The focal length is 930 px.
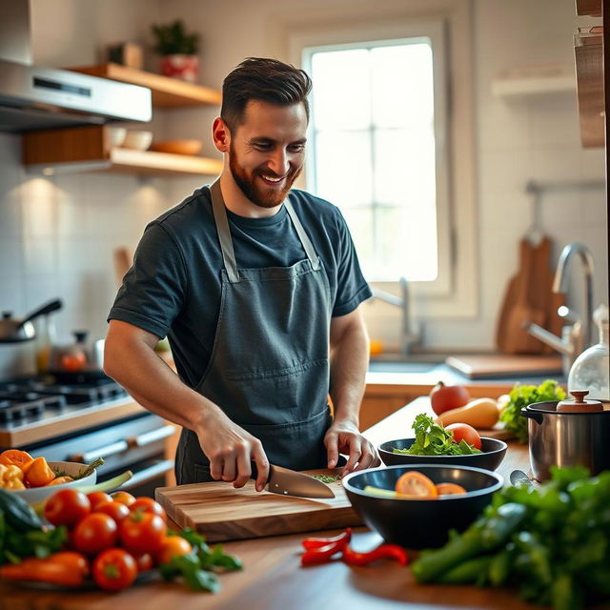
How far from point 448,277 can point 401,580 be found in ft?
9.67

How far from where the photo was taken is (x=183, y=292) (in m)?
1.97

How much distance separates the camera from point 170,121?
4.57 meters

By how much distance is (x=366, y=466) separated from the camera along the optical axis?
70.3 inches

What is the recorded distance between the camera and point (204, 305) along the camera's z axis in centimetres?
200

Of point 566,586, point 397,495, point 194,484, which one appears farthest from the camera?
point 194,484

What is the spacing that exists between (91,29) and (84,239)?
904mm

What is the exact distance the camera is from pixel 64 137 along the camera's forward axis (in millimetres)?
3572

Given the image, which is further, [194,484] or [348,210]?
[348,210]

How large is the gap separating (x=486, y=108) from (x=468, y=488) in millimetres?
2858

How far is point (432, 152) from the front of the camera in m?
4.18

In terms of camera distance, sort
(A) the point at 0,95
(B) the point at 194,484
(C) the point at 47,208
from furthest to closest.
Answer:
(C) the point at 47,208 > (A) the point at 0,95 > (B) the point at 194,484

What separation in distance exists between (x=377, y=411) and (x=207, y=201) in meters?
1.63

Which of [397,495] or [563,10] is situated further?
[563,10]

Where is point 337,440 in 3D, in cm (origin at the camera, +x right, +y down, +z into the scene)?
(7, 28, 191)

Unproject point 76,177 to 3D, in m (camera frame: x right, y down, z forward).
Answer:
(-0.97, -0.54, 3.97)

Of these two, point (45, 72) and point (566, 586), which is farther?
point (45, 72)

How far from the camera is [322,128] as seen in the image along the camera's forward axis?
4340 mm

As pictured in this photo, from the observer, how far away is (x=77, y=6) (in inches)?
154

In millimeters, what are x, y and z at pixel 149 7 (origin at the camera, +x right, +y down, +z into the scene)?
(-742, -1419, 4434)

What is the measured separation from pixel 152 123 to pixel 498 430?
278 centimetres

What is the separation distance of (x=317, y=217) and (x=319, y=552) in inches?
43.4

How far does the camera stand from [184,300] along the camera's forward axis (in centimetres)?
200
